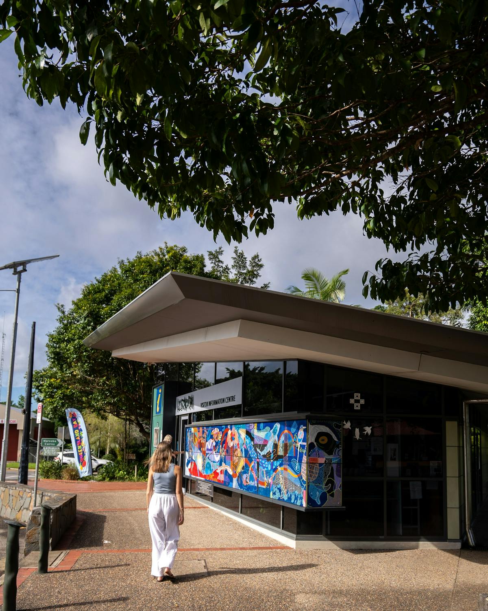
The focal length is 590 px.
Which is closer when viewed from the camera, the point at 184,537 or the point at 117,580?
the point at 117,580

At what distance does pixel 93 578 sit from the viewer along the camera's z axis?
24.4ft

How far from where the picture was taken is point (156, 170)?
593 cm

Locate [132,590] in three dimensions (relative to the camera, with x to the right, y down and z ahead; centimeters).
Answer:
(-130, 333, 698)

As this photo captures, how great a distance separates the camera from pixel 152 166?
608 centimetres

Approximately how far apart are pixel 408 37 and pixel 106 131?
362cm

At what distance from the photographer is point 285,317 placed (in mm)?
8438

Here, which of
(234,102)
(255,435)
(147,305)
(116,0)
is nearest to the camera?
(116,0)

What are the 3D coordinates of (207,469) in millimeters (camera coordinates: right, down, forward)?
(-921, 4132, 15055)

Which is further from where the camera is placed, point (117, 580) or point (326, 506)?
point (326, 506)

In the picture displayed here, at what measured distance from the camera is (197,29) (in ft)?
15.9

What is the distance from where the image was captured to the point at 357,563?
29.2 ft

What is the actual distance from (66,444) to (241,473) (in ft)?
102

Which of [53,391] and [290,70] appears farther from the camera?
[53,391]

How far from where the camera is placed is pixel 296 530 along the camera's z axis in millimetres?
10039

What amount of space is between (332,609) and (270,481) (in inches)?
177

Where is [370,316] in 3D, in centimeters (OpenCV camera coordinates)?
(176, 16, 826)

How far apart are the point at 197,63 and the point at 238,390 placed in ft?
27.6

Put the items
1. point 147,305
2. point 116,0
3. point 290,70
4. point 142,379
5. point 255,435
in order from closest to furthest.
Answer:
point 116,0, point 290,70, point 147,305, point 255,435, point 142,379

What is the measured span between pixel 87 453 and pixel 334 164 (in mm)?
19116

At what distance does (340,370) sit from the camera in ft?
35.2

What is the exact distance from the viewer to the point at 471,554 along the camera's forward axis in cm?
973

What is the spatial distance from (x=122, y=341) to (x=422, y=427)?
7129 mm
